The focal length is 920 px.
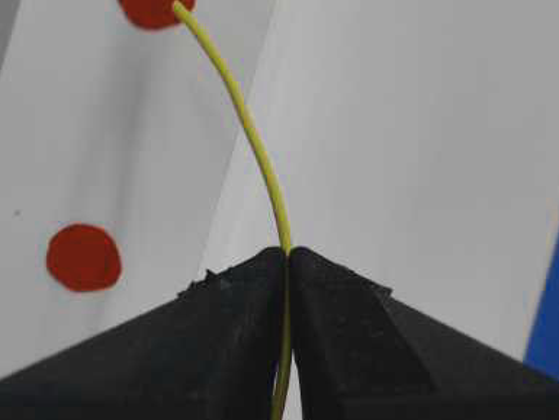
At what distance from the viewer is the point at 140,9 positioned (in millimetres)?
204

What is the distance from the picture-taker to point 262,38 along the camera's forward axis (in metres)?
0.208

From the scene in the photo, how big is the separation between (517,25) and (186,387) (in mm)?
191

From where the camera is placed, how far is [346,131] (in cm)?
23.8

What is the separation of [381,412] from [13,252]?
142 mm

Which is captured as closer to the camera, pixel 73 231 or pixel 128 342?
pixel 128 342

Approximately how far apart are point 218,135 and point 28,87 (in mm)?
43

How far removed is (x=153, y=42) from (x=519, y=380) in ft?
0.465

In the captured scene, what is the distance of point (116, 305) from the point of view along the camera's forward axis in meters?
0.204

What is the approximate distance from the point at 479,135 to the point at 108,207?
0.101 metres

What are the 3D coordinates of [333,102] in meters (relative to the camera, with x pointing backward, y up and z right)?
(-0.238, 0.027, 0.014)

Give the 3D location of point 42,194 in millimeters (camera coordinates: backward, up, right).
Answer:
(-202, 3, -52)

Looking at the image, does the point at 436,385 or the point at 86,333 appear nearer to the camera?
the point at 436,385

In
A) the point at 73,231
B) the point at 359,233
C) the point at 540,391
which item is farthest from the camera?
the point at 359,233

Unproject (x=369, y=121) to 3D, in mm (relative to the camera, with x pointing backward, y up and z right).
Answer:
(-239, 23, 23)

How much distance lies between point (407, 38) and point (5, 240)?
11.3cm

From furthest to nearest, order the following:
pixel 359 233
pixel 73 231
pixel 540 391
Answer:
pixel 359 233
pixel 73 231
pixel 540 391

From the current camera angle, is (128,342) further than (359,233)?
No

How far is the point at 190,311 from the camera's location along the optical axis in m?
0.111

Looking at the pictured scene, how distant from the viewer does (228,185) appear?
0.759 ft

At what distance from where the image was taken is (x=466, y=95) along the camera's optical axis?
24.3 centimetres

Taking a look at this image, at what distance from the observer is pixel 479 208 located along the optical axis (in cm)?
24.4

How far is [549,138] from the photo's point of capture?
247 millimetres
